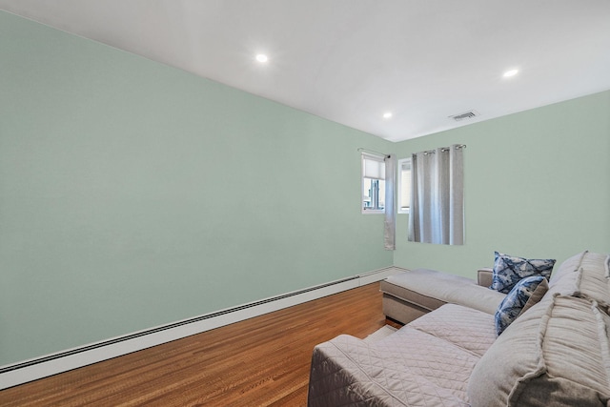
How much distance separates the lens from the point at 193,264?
7.80ft

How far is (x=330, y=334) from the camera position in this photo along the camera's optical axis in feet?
7.77

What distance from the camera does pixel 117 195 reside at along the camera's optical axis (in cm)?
202

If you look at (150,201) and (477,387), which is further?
(150,201)

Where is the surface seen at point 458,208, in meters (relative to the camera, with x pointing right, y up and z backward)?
(2.41, -0.07, -3.69)

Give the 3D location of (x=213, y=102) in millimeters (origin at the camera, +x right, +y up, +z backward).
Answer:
(-976, 1083, -2520)

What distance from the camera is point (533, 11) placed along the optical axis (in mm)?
1585

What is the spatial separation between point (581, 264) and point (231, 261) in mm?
2848

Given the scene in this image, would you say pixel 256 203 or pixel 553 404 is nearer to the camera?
pixel 553 404

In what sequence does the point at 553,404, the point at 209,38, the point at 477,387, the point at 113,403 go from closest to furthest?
the point at 553,404
the point at 477,387
the point at 113,403
the point at 209,38

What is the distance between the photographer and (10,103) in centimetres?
167

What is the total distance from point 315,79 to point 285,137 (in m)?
0.84

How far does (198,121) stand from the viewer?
2432 mm

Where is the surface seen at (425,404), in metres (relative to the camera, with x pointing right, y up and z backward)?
(0.39, -0.66, -0.77)

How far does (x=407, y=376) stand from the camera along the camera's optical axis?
91 centimetres

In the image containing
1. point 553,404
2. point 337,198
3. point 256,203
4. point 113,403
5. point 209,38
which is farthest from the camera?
point 337,198

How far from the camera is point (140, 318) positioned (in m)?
2.08

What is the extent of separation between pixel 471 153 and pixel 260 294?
3.69 meters

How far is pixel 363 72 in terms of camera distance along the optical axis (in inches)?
91.7

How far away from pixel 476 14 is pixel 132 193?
2.99 m

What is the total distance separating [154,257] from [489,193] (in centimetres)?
433

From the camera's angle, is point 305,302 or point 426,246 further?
point 426,246

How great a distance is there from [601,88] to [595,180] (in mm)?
1004
